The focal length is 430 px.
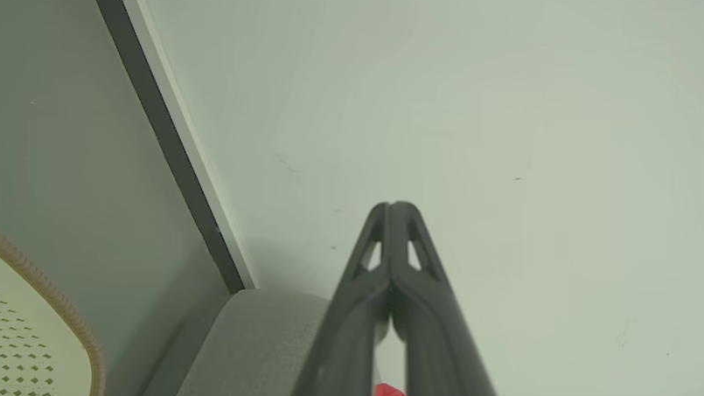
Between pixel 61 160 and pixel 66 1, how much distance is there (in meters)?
0.210

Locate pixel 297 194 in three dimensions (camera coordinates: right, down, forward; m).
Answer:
(-0.090, -0.006, 0.741)

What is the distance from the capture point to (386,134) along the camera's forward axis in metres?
0.658

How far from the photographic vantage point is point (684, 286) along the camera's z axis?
0.650 meters

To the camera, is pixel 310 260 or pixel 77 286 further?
pixel 310 260

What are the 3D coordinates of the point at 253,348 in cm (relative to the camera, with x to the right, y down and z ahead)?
(-15.6, 24.3, 69.3)

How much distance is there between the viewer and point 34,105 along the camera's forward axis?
53.1cm

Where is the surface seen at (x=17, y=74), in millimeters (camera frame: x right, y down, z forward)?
(-387, -143, 508)

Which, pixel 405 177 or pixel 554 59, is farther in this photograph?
pixel 405 177

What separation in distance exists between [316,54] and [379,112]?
0.124 m

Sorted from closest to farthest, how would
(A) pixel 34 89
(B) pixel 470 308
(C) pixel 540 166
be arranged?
(A) pixel 34 89 < (C) pixel 540 166 < (B) pixel 470 308

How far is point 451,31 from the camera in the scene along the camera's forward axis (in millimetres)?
562

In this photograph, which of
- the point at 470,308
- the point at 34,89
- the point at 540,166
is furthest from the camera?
the point at 470,308

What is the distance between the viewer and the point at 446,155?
665 millimetres

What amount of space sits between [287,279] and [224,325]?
159mm

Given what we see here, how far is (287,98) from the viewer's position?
64.4 cm

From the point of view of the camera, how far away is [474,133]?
0.639m

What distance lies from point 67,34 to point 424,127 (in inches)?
19.82

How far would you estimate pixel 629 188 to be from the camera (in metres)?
0.619

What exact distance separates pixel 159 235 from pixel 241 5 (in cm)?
40.6

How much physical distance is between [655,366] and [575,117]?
0.544 m

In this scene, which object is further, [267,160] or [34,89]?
[267,160]

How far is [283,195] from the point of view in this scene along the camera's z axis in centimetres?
74.5
